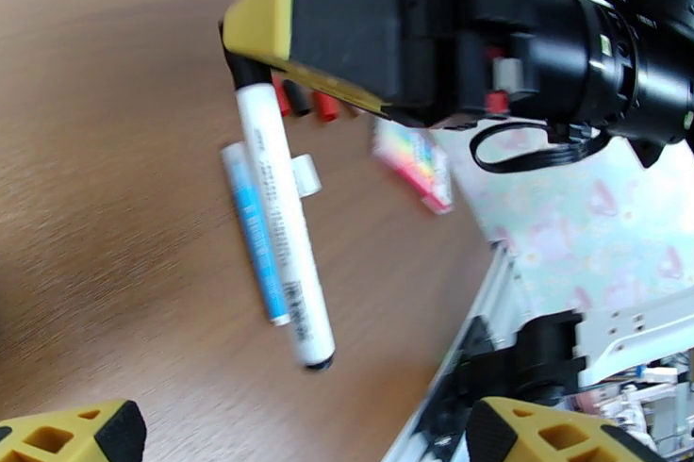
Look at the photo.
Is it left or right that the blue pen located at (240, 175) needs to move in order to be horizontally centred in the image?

Right

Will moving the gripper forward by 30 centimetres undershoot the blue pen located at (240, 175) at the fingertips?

No

